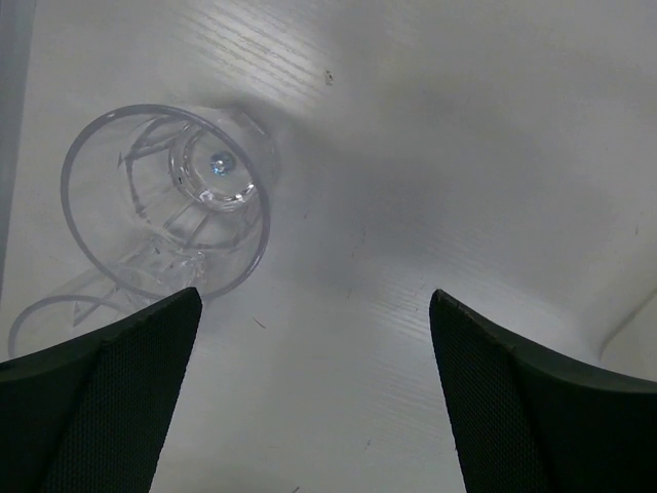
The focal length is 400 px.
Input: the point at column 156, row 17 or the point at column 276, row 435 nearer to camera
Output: the point at column 156, row 17
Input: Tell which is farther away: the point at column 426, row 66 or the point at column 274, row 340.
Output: the point at column 274, row 340
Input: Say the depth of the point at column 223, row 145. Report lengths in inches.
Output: 9 inches
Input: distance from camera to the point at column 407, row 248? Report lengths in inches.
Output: 10 inches
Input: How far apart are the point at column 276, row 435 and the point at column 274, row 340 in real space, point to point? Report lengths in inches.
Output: 4 inches
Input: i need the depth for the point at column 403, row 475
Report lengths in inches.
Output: 14 inches
